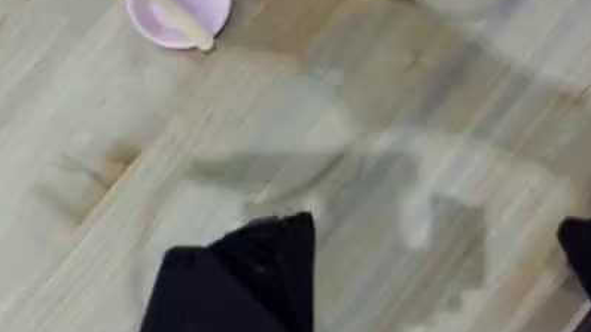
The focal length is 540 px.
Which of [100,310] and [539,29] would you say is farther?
[539,29]

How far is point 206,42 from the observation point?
1.374 feet

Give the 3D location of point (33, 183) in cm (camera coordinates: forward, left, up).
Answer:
(42.2, 20.0, -1.4)

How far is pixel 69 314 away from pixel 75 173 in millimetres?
108

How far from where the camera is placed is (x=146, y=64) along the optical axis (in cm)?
43.2

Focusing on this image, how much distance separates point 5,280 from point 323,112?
0.904 ft

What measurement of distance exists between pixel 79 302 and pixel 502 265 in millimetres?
333

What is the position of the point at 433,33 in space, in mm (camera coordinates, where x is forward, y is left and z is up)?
(441, -113, 107)

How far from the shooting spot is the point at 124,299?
41.7 centimetres

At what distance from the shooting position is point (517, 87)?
44.0 centimetres

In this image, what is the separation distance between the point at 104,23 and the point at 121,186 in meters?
0.13

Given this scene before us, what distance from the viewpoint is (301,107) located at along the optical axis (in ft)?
1.42

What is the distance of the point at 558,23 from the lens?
1.460 ft

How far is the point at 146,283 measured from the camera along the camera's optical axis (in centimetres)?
41.9

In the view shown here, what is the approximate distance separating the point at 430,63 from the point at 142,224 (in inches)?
10.32

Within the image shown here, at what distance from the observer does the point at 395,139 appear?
1.423ft

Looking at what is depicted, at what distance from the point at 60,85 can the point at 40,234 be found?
11.5 centimetres

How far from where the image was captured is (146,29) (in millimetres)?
423

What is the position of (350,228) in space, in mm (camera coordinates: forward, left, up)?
(427, -44, -50)
